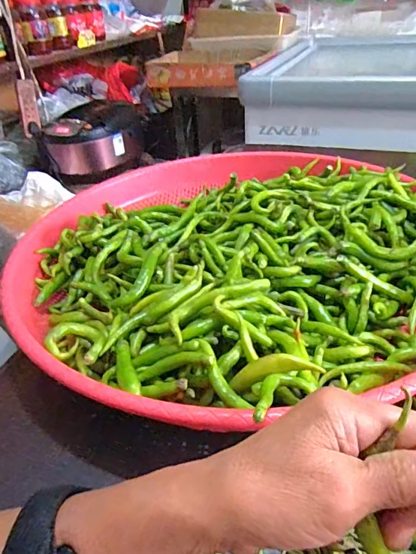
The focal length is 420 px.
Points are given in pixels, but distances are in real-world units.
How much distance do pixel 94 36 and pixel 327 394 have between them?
169.2cm

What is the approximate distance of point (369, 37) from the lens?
1.83 meters

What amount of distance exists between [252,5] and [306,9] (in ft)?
0.98

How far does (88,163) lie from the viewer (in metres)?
1.31

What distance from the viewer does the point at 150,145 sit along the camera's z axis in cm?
195.1

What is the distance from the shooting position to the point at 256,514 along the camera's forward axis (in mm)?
162

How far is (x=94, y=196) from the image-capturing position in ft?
1.99

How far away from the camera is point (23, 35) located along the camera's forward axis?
1270 mm

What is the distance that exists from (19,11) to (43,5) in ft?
0.47

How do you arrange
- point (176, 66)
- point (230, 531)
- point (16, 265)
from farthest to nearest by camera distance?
point (176, 66)
point (16, 265)
point (230, 531)

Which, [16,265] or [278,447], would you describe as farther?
[16,265]

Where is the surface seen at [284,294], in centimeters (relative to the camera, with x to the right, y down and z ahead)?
(7.6, 1.7, 42.1)

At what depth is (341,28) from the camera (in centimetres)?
184.1

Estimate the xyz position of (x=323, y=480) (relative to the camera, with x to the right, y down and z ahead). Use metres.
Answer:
(0.044, 0.078, 0.160)

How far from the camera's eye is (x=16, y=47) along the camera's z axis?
1.22 meters

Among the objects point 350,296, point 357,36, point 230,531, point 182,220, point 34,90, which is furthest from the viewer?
point 357,36

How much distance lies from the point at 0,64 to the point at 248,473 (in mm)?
1464

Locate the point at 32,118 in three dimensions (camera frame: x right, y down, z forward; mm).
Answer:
(-535, -484, 1278)

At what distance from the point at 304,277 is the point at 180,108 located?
147.0 cm

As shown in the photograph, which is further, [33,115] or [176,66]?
[176,66]

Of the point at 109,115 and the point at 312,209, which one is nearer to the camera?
the point at 312,209

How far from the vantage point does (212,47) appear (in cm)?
173.1

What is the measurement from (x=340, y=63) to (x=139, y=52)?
2.909ft
